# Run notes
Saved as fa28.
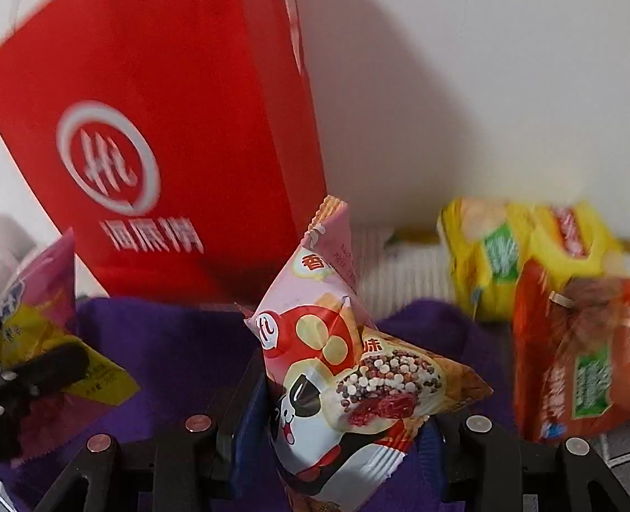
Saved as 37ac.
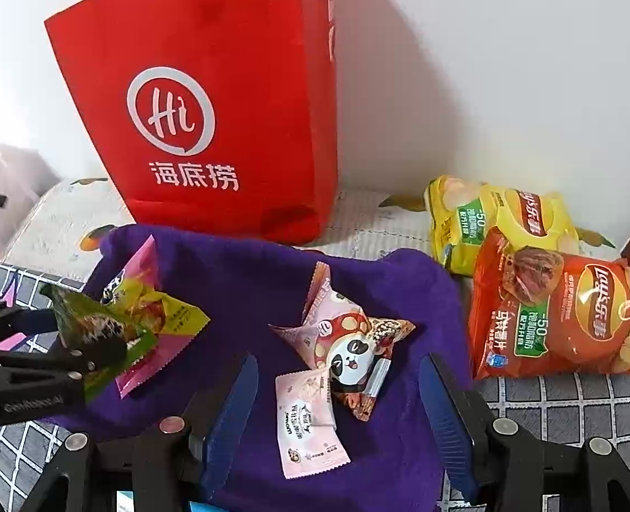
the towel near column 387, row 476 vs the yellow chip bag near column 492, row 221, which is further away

yellow chip bag

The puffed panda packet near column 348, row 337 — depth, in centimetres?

22.7

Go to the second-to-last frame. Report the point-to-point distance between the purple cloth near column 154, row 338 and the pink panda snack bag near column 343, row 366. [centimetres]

21.9

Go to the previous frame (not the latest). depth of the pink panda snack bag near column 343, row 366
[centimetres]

8.0

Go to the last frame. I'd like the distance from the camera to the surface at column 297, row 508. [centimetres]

18.6

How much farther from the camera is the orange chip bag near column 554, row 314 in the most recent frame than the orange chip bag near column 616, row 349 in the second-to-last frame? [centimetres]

7.7

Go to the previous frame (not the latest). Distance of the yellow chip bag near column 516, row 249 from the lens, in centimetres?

21.2

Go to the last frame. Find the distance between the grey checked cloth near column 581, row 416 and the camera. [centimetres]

20.3

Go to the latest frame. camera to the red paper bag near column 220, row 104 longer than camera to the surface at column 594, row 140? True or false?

False.

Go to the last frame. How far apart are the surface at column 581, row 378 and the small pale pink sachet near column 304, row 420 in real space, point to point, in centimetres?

24.7

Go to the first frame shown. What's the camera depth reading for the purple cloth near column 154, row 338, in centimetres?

24.7

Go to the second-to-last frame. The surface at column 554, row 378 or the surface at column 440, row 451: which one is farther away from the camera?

surface at column 554, row 378

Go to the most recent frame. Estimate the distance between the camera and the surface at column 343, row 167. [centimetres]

39.1

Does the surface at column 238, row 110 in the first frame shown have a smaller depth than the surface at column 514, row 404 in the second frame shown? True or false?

True.

